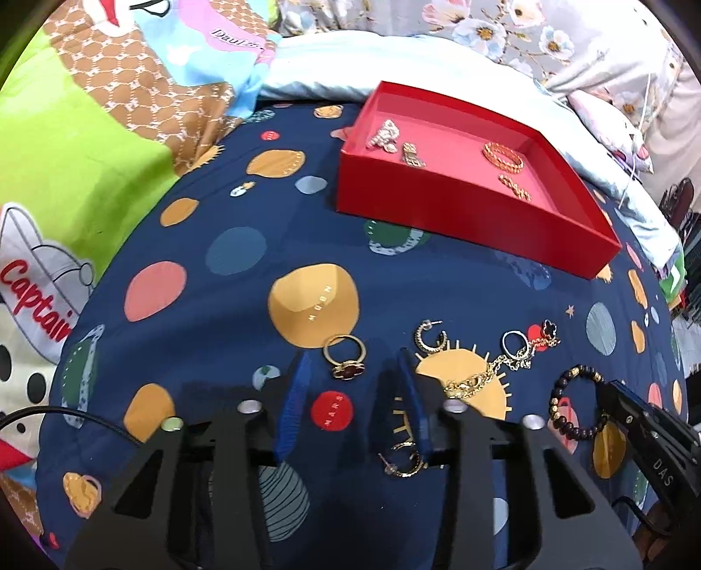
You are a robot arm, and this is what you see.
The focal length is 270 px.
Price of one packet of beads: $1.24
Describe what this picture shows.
A two-fingered black gripper is held over dark blue patterned fabric scattered with jewelry, with a red open box holding more jewelry behind it.
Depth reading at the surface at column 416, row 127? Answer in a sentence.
The camera depth at the surface at column 416, row 127 is 290 mm.
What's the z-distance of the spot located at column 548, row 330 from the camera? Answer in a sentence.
The spot located at column 548, row 330 sits 147 mm from the camera.
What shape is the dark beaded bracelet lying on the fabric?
A round loop
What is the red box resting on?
Dark blue patterned fabric
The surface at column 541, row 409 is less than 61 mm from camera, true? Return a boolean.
False
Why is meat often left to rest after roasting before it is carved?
Resting helps the meat keep more of its juices when it is cut.
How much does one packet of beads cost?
$1.24
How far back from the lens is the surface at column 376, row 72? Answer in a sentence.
The range from the camera to the surface at column 376, row 72 is 342 mm.
